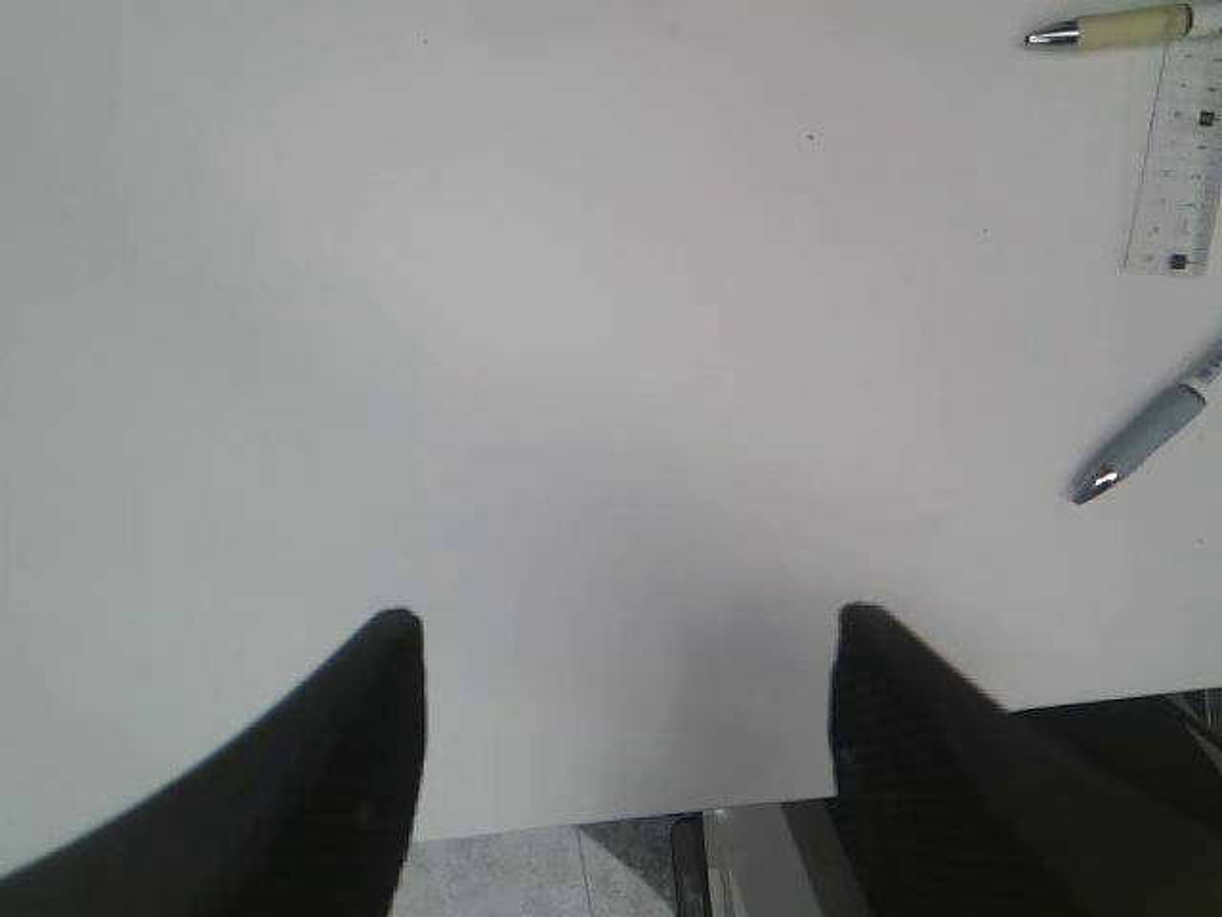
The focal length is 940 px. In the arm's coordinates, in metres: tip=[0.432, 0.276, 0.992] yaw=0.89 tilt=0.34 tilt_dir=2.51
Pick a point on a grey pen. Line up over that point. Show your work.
Grey pen: at (1180, 402)
Going straight down, the gripper lands at: (632, 498)
Offset right in the image ≈ 0.194 m
Offset up in the image ≈ 0.036 m
Image right, in the arm's axes = (cos(yaw), sin(yaw)) = (cos(0.89), sin(0.89)) = (0.629, 0.777)
Image up, in the arm's axes = (-sin(yaw), cos(yaw)) = (-0.777, 0.629)
Move = offset right * image right + offset up * image up = 0.194 * (0.629, 0.777) + 0.036 * (-0.777, 0.629) = (0.094, 0.173) m
New position = tip + move = (0.432, 0.276) + (0.094, 0.173) = (0.526, 0.449) m
Length of the move = sqrt(0.094^2 + 0.173^2) = 0.197 m
Already lined up (within 0.02 m)? 0.197 >= 0.02, so no
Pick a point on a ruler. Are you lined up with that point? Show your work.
Ruler: at (1180, 172)
Going straight down, the gripper lands at: (632, 498)
Offset right in the image ≈ 0.197 m
Offset up in the image ≈ 0.118 m
Image right, in the arm's axes = (cos(yaw), sin(yaw)) = (cos(0.89), sin(0.89)) = (0.629, 0.777)
Image up, in the arm's axes = (-sin(yaw), cos(yaw)) = (-0.777, 0.629)
Move = offset right * image right + offset up * image up = 0.197 * (0.629, 0.777) + 0.118 * (-0.777, 0.629) = (0.032, 0.227) m
New position = tip + move = (0.432, 0.276) + (0.032, 0.227) = (0.464, 0.503) m
Length of the move = sqrt(0.032^2 + 0.227^2) = 0.229 m
Lined up (within 0.02 m)? 0.229 >= 0.02, so no
